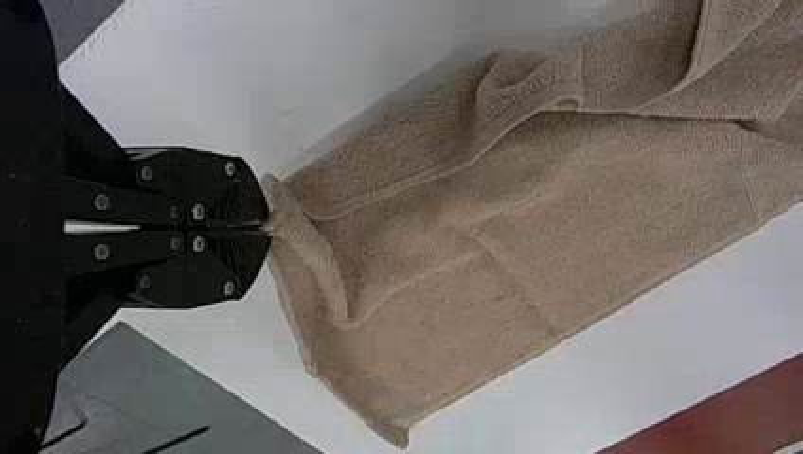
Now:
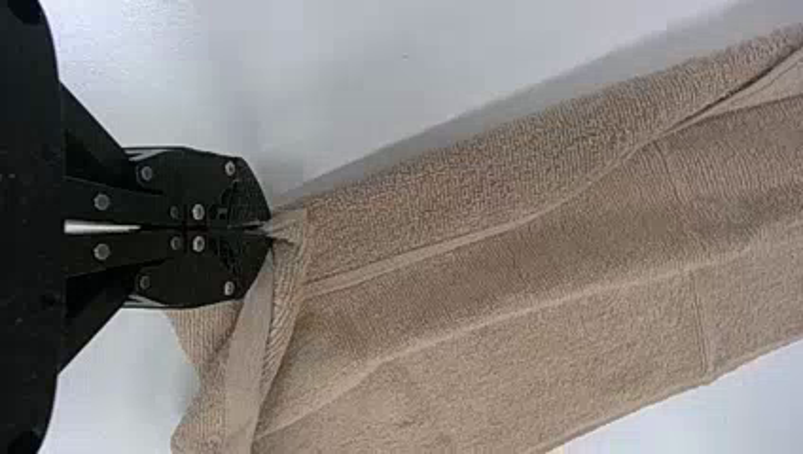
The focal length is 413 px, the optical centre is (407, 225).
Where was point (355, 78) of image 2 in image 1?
out of view
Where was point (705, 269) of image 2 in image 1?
out of view
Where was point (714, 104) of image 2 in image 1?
out of view
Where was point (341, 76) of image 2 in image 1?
out of view
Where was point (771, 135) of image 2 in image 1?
out of view
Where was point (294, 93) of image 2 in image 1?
out of view
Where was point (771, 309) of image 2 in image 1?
out of view
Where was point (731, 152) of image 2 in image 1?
out of view
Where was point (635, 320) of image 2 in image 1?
out of view
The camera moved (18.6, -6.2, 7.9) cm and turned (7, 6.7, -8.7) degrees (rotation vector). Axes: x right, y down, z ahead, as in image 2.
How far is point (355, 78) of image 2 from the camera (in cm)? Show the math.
In image 1: out of view, so can't triangulate
Depth ≈ 21.6 cm
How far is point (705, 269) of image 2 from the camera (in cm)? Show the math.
In image 1: out of view, so can't triangulate
Depth ≈ 26.3 cm
